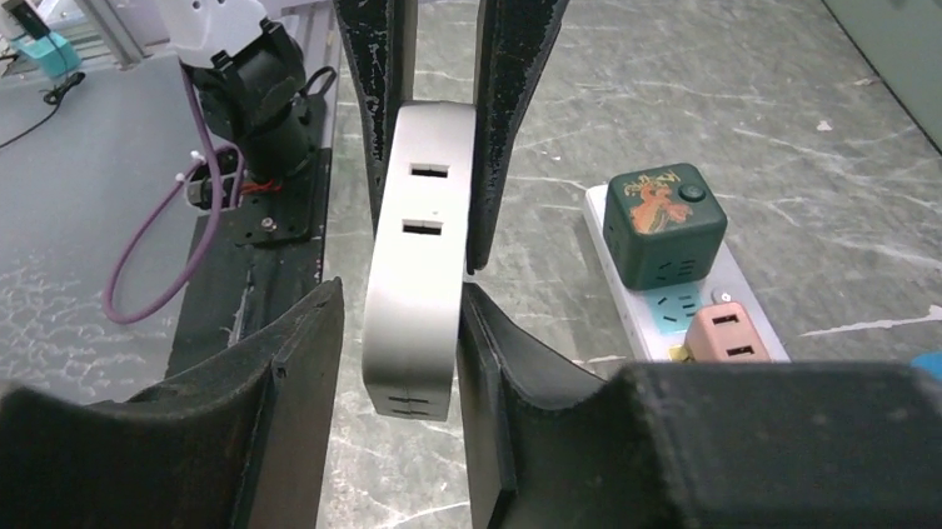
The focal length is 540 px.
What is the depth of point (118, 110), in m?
0.66
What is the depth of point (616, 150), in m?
0.48
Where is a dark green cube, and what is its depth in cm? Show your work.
Location: (663, 216)
Edge pixels: (604, 238), (724, 214)
Size in pixels = √((724 − 604)² + (238 − 214)²) = 122 px
True size ≈ 7.4 cm
Distance from the camera = focal length × true size / size in pixels = 540 × 7.4 / 122 = 32.8 cm
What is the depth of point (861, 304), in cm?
35.7
